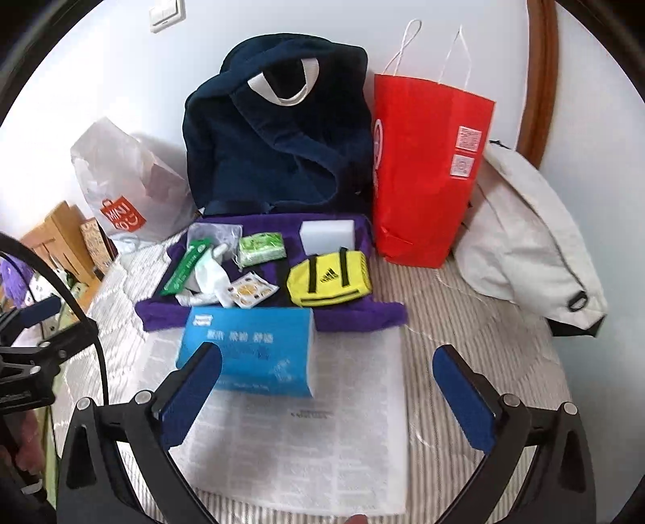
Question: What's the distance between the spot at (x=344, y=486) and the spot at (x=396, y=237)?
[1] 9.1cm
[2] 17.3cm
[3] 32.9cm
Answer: [3] 32.9cm

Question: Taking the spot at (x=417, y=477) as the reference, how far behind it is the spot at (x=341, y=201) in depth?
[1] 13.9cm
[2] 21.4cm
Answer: [2] 21.4cm

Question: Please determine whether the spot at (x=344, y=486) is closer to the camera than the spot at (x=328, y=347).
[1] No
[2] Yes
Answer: [2] Yes

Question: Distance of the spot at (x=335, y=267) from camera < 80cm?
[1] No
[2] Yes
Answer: [2] Yes

